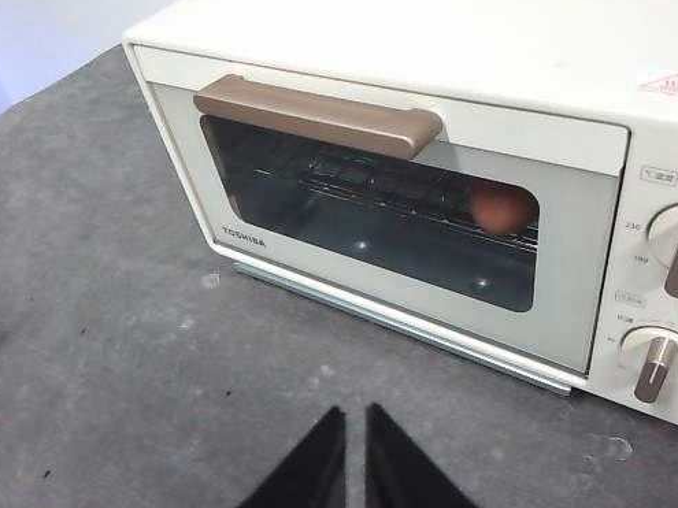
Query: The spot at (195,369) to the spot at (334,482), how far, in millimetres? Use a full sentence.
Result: A straight line from the spot at (195,369) to the spot at (334,482) would be 363mm long.
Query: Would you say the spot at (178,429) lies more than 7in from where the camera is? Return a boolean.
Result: True
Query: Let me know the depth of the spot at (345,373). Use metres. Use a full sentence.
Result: The spot at (345,373) is at a depth of 0.417m.
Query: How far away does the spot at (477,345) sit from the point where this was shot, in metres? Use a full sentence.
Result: From the viewpoint of this photo, the spot at (477,345) is 0.379m away.
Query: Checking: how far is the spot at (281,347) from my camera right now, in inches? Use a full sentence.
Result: In this image, the depth of the spot at (281,347) is roughly 17.5in.
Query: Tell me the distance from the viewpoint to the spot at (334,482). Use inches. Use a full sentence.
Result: The spot at (334,482) lies at roughly 3.7in from the camera.
